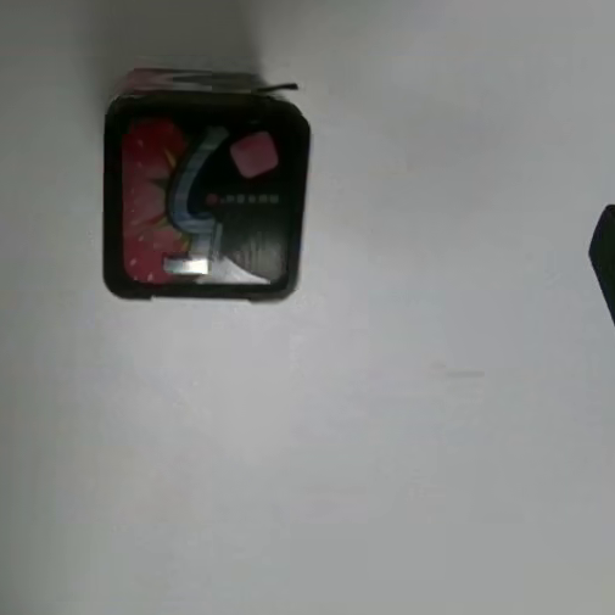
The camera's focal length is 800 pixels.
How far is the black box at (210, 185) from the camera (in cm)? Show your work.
Real span ≈ 4.2 cm
Endpoints: (103, 183), (306, 187)
Span in pixels = sqrt((306 - 103)^2 + (187 - 183)^2) = 203 px
Distance from the camera = focal length * real span / span in pixels = 800 * 4.2 / 203 = 16.6 cm
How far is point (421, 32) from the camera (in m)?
0.242
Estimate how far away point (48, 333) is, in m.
0.256
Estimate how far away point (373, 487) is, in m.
0.285
